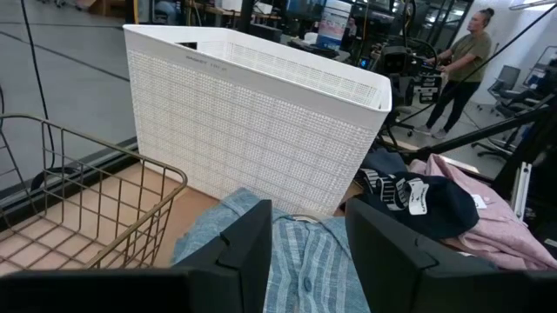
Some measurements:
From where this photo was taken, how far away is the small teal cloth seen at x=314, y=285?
around 26 cm
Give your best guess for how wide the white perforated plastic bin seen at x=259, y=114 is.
around 34 cm
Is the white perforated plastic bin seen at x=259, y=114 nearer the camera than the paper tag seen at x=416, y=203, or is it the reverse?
the white perforated plastic bin
